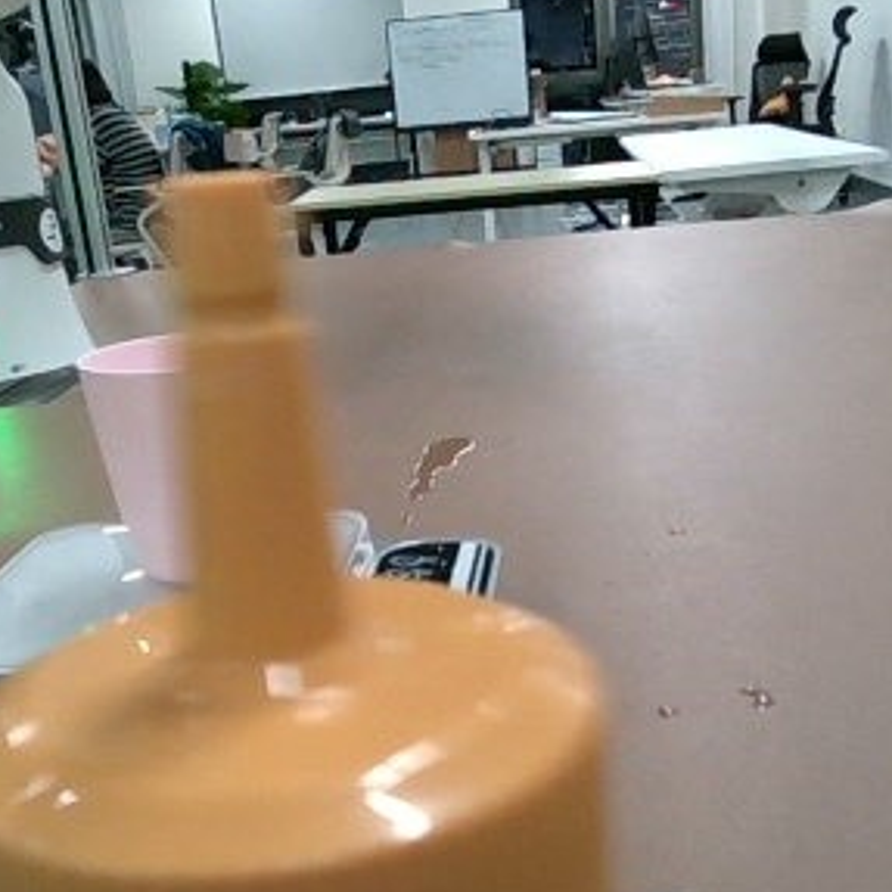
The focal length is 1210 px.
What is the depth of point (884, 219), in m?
1.51
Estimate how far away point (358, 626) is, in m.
0.09
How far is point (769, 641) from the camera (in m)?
0.45
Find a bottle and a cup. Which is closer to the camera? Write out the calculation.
Bottle: pixel (281, 846), depth ~ 7.8 cm
Cup: pixel (132, 380), depth ~ 40.5 cm
Compare the depths: 7.8 < 40.5
Closer: bottle
